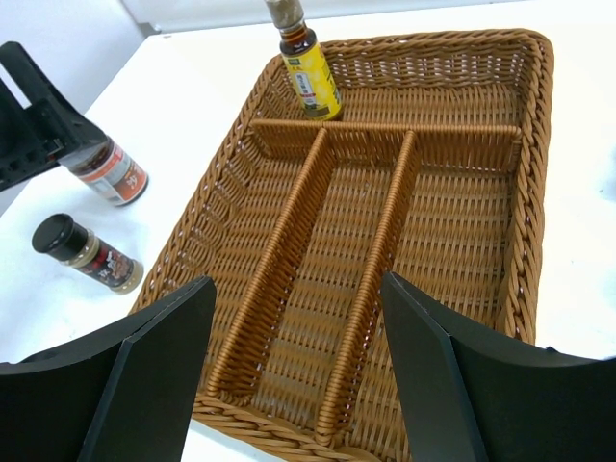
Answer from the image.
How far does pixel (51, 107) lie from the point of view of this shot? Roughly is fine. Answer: Roughly 33 cm.
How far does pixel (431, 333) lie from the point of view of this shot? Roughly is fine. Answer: Roughly 9 cm.
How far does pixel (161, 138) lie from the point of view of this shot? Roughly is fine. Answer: Roughly 54 cm.
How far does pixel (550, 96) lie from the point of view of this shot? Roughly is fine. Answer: Roughly 30 cm.
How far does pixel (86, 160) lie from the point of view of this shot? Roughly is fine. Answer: Roughly 42 cm.
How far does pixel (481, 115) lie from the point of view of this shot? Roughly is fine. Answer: Roughly 37 cm.
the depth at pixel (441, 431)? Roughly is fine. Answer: Roughly 8 cm.
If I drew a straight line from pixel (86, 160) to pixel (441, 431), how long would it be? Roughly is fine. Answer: Roughly 46 cm.
